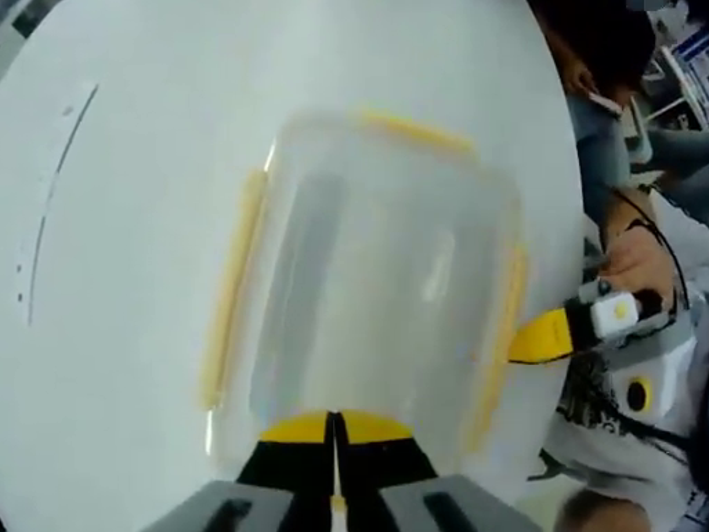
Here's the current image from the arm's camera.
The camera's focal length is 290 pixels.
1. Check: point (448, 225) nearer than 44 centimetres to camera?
Yes.
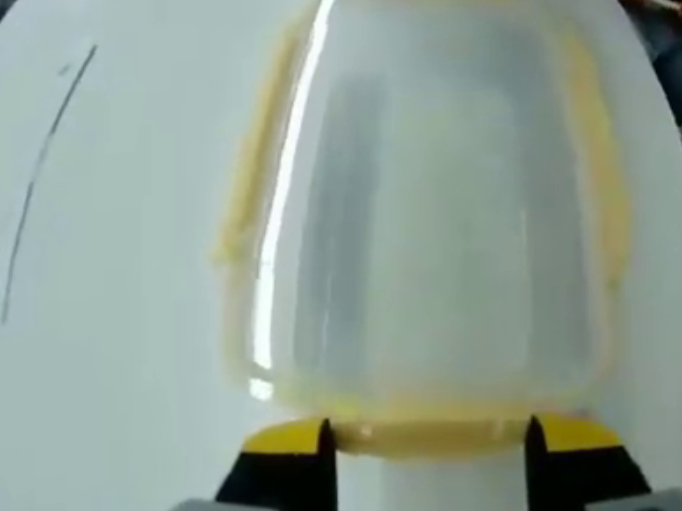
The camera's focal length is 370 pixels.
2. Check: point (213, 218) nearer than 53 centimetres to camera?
Yes.
